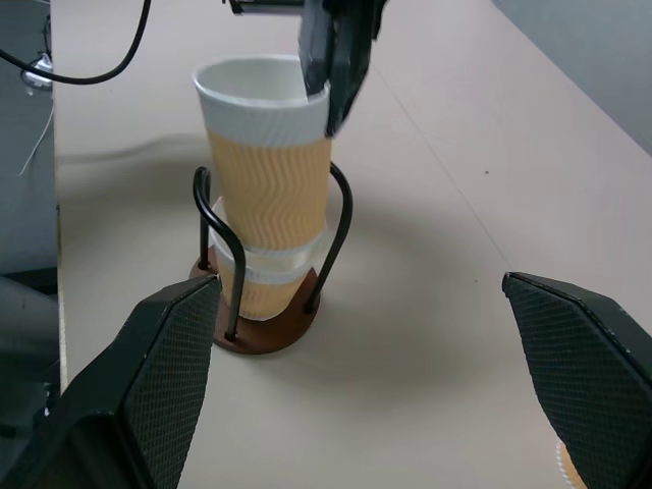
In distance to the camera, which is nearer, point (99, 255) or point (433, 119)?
point (99, 255)

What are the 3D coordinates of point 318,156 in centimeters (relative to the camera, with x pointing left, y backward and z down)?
(0.1, -19.4, -4.2)

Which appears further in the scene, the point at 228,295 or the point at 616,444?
the point at 228,295

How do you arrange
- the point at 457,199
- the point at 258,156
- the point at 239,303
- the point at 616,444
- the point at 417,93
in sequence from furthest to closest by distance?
1. the point at 417,93
2. the point at 457,199
3. the point at 239,303
4. the point at 258,156
5. the point at 616,444

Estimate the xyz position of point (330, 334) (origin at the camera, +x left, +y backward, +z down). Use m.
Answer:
(-0.008, -0.312, 0.070)

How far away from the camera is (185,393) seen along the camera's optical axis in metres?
0.08

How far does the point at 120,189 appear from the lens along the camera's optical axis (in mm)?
348

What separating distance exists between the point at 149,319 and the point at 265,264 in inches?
6.58

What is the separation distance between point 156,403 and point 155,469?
0.01 metres

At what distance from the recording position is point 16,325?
0.42m

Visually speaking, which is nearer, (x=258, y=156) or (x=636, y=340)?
(x=636, y=340)

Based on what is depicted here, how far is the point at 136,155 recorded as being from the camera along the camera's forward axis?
37.4 cm

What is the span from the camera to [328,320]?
31.8cm

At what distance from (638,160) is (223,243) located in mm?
650

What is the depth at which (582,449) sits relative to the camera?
0.07 metres

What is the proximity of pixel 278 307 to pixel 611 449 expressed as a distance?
23.5cm

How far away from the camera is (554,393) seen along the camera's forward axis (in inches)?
3.20

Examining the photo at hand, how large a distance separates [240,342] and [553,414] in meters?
0.23

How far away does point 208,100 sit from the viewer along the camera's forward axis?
171 mm

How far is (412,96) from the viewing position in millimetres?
548

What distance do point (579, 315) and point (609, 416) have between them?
17 mm

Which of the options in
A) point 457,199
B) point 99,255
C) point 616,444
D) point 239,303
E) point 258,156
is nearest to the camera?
point 616,444

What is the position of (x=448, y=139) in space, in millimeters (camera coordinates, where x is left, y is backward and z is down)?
(-162, -507, -134)
